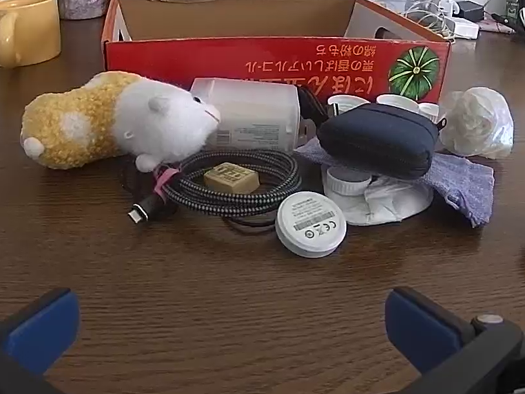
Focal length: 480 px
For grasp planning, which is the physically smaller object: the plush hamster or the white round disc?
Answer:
the white round disc
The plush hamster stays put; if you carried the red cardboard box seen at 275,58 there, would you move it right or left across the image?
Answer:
left
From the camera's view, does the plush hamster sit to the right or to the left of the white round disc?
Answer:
left
